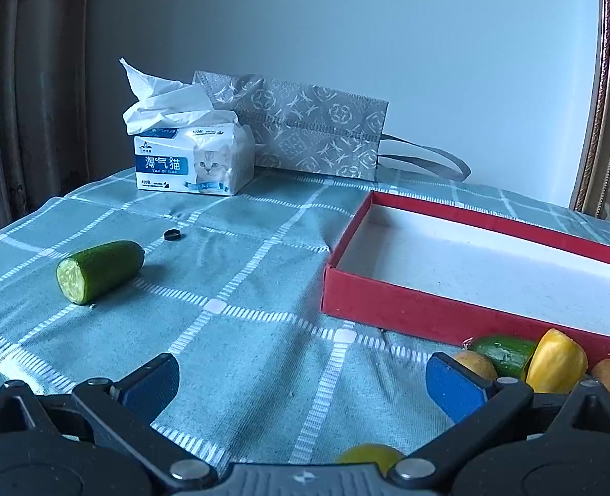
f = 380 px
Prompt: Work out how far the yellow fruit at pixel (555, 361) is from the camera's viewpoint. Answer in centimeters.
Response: Around 16.3 centimeters.

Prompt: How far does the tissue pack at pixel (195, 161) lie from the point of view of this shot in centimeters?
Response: I'd say 41.6 centimeters.

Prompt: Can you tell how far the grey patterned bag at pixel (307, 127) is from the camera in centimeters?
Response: 52.0 centimeters.

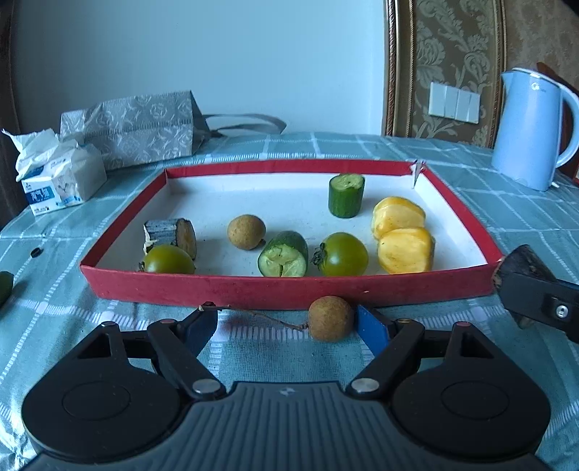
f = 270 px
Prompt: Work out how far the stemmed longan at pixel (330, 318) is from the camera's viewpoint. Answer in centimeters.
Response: Around 13.9 centimeters.

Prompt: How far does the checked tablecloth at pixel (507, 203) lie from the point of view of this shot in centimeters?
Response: I'd say 29.3 centimeters.

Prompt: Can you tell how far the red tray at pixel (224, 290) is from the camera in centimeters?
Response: 15.2 centimeters.

